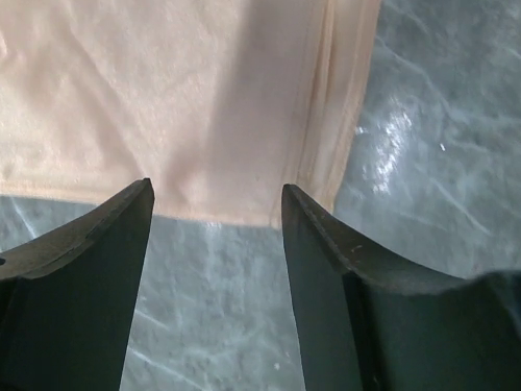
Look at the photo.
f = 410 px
camera range to the shiny peach-orange satin napkin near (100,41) (centimeters): 20.8
the shiny peach-orange satin napkin lateral side relative to the gripper: left
